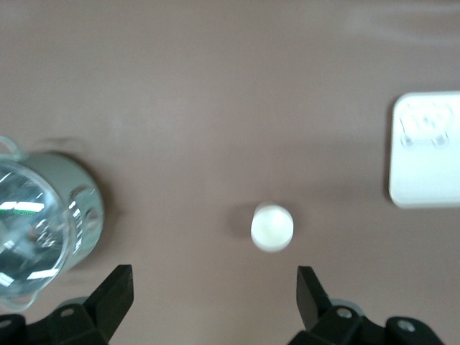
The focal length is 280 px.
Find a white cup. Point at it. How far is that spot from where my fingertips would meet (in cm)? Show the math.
Where the fingertips would meet: at (214, 280), depth ≈ 16.4 cm
White cup: at (272, 228), depth ≈ 51.4 cm
Ahead = object depth - fingertip depth = 51.4 - 16.4 = 35.0 cm
Right of the fingertips ≈ 8.4 cm
Down from the fingertips ≈ 3.5 cm
Total distance = sqrt(ahead^2 + right^2 + down^2) = sqrt(35.0^2 + 8.4^2 + 3.5^2) = 36.2 cm
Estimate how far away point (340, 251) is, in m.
0.597
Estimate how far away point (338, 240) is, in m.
0.593
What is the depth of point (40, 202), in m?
0.518
